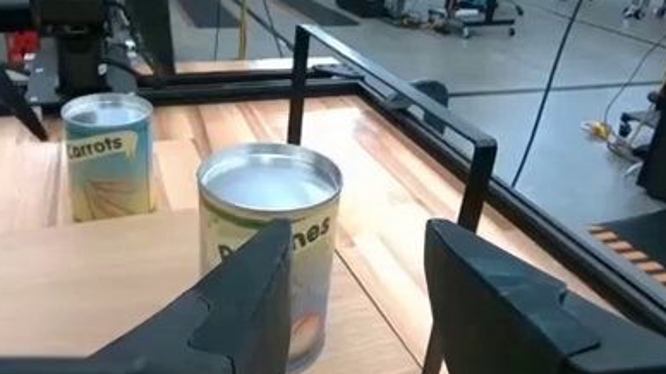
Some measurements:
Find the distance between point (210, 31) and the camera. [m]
3.450m
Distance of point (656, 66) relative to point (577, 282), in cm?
408.3cm
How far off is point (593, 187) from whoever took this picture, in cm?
231.5cm
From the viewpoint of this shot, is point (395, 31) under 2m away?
no
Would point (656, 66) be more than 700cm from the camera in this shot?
no
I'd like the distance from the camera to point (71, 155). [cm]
41.1cm
